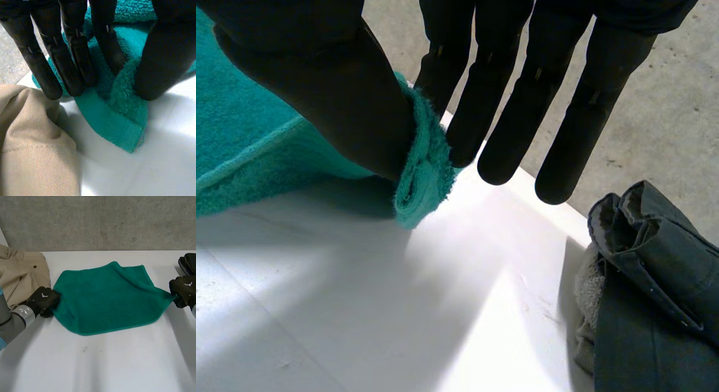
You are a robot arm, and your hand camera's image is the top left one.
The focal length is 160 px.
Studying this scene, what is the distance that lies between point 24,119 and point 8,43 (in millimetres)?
511

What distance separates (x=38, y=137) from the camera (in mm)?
106

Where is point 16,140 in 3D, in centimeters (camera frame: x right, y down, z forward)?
(-5.2, 2.7, 10.2)

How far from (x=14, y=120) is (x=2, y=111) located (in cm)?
1.0

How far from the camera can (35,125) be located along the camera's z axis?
10.8 centimetres

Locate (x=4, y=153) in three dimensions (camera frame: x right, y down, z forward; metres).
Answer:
(-0.061, 0.036, 0.104)

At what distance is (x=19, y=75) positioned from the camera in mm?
543

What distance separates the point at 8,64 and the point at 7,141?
1.634 ft

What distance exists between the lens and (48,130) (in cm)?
11.2

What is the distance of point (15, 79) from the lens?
21.14 inches

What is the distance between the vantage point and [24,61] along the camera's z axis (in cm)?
54.7

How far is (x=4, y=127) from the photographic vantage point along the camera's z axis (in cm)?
10.8

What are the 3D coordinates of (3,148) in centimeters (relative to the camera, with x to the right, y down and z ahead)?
(-6.2, 3.3, 10.4)

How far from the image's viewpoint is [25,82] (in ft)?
1.567

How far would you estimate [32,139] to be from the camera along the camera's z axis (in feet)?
0.341
